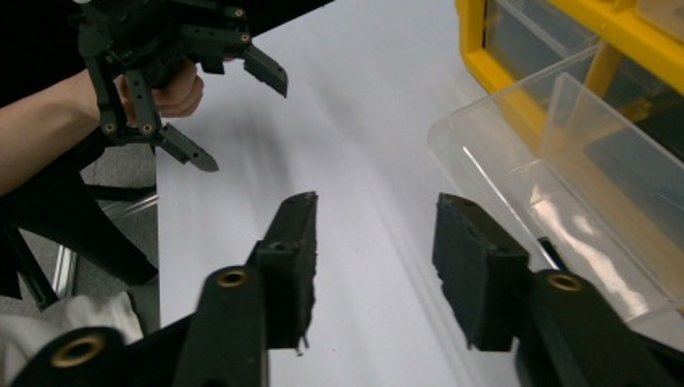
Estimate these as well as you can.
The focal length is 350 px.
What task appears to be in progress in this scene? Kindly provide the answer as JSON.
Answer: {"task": "using grippers near a storage unit with an open clear drawer, possibly to open or close it or to move an item"}
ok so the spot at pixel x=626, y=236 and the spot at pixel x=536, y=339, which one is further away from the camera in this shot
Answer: the spot at pixel x=626, y=236
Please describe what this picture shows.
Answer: The picture shows a white work surface viewed from between two dark gripper jaws, with a hand holding another black gripper at the upper left and a yellow storage unit with clear plastic drawers at the right.
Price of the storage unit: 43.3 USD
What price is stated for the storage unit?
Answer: 43.3 USD
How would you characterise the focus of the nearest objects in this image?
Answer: Slightly blurred
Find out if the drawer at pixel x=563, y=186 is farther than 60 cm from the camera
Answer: no
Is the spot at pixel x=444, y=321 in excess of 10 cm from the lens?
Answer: yes
